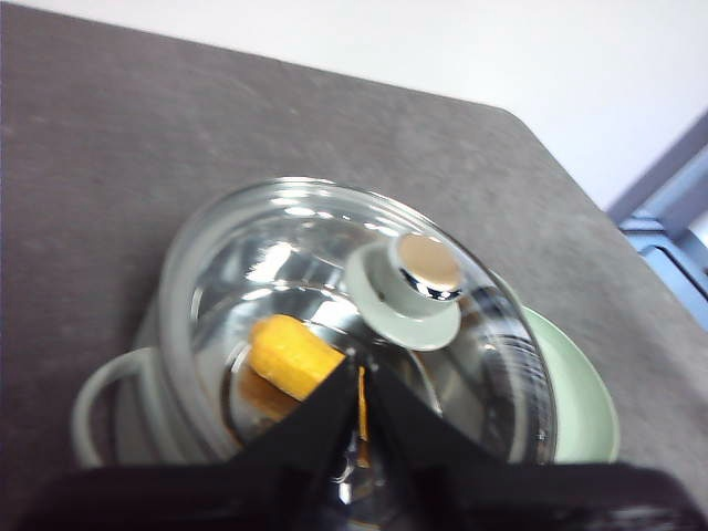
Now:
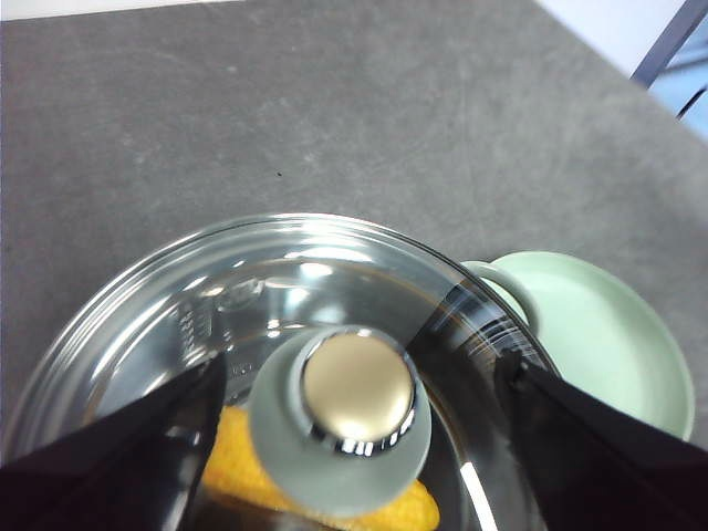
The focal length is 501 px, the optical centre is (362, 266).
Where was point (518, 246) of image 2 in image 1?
hidden
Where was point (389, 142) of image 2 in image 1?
[407, 196]
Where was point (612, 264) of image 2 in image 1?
[567, 333]
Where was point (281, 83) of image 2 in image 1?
[329, 131]
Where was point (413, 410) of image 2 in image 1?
[457, 289]
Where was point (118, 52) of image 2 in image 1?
[207, 73]
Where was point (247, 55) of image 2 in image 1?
[306, 105]
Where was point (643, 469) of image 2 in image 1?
on the gripper
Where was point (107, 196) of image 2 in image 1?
[184, 169]
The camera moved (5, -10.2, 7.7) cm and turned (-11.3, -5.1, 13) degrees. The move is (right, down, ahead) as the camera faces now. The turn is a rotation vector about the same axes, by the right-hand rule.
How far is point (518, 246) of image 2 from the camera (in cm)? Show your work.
Same point in image 1: hidden, so can't triangulate
Depth by eye: about 50.9 cm
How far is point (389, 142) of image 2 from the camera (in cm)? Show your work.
Same point in image 1: (407, 196)
Lens distortion: small
With the camera's turn undone = (407, 196) rotated by (11.3, 5.1, -13) degrees = (426, 76)
Parallax in y = 76 - 142 = -66 px
Pixels from centre = 76 - 266 = -190 px
Depth = (focal length * move down - pixels from centre * move ahead) / parallax = (501 * (-10.2) - (-190) * 7.7) / (-66) = (-5110.2 - (-1463)) / (-66) = -3647.2 / (-66) = 55.3 cm
